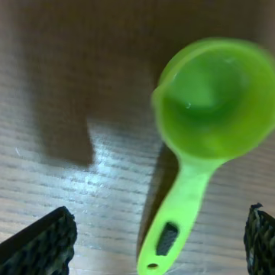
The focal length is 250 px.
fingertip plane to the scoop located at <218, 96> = 0.04 metres.
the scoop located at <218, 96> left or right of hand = Right.
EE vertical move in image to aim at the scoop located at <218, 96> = Up.
